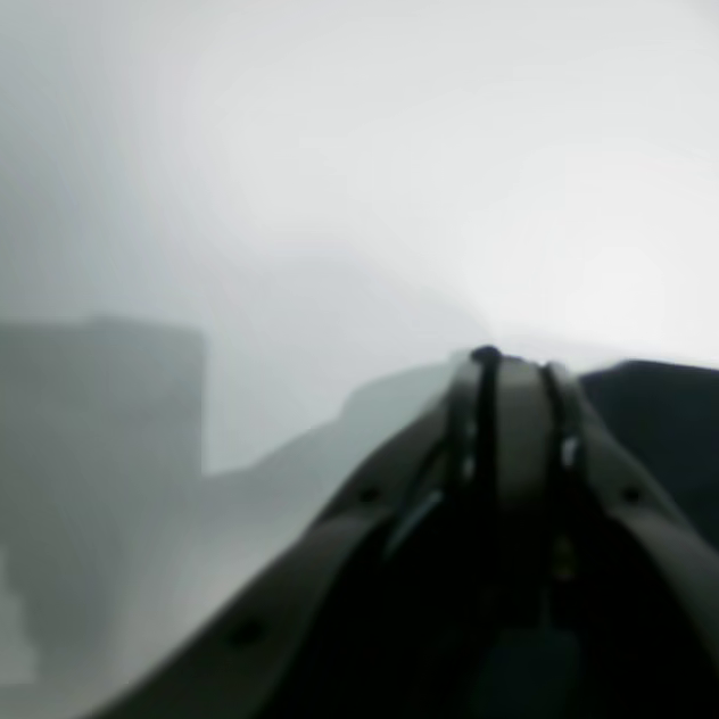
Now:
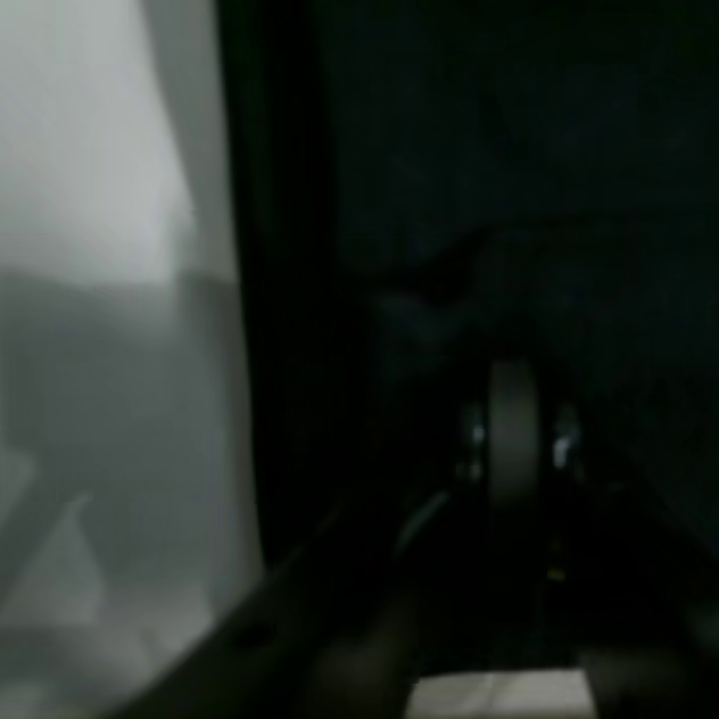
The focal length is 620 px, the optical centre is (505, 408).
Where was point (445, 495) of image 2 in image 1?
on the gripper
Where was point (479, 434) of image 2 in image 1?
on the gripper
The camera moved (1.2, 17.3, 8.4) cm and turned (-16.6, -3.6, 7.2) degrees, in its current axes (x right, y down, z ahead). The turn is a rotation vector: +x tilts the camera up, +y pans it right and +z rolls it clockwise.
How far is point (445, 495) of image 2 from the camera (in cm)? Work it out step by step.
Same point in image 1: it moves with the camera, so can't triangulate
Estimated depth ≈ 9.5 cm
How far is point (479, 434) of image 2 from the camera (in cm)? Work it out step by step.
Same point in image 1: it moves with the camera, so can't triangulate
Estimated depth ≈ 9.8 cm
